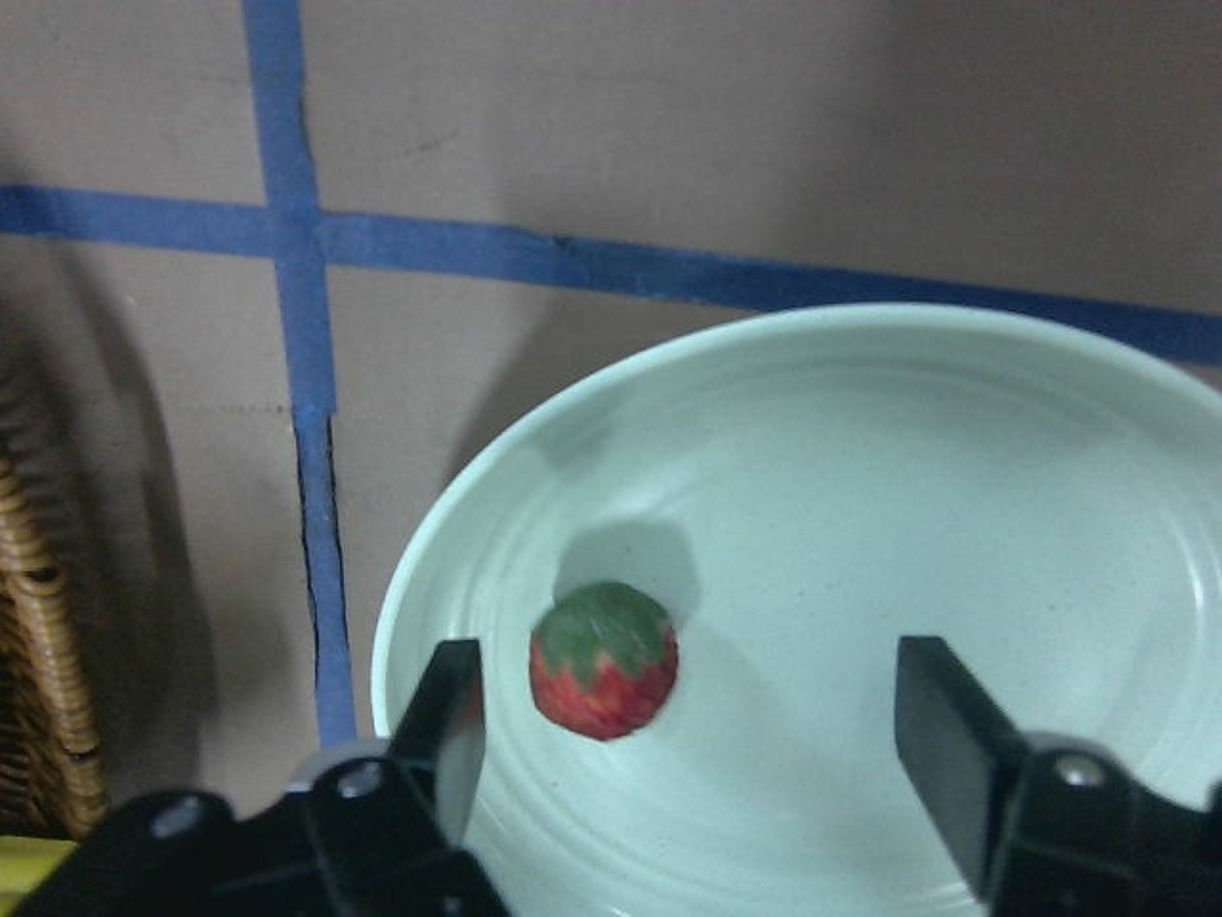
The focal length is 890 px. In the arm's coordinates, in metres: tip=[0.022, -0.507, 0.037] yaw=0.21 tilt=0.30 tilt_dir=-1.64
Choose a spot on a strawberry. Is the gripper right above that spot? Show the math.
Strawberry: at (604, 650)
Spot straight below the gripper: (696, 566)
Error right in the image ≈ -0.016 m
Error up in the image ≈ -0.005 m
Image right, in the arm's axes = (cos(yaw), sin(yaw)) = (cos(0.21), sin(0.21)) = (0.978, 0.208)
Image up, in the arm's axes = (-sin(yaw), cos(yaw)) = (-0.208, 0.978)
Move = error right × image right + error up × image up = -0.016 × (0.978, 0.208) + (-0.005) × (-0.208, 0.978) = (-0.015, -0.008) m
New position = tip + move = (0.022, -0.507) + (-0.015, -0.008) = (0.007, -0.515) m
Distance to move = √((-0.015)² + (-0.008)²) = 0.017 m
Lined up (within 0.02 m)? 0.017 < 0.02, so yes
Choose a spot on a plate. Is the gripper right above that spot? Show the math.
Plate: at (825, 482)
Spot straight below the gripper: (696, 566)
Error right in the image ≈ 0.025 m
Error up in the image ≈ 0.022 m
Image right, in the arm's axes = (cos(yaw), sin(yaw)) = (cos(0.21), sin(0.21)) = (0.978, 0.208)
Image up, in the arm's axes = (-sin(yaw), cos(yaw)) = (-0.208, 0.978)
Move = error right × image right + error up × image up = 0.025 × (0.978, 0.208) + 0.022 × (-0.208, 0.978) = (0.020, 0.027) m
New position = tip + move = (0.022, -0.507) + (0.020, 0.027) = (0.042, -0.480) m
Distance to move = √(0.020² + 0.027²) = 0.034 m
Lined up (within 0.02 m)? 0.034 ≥ 0.02, so no
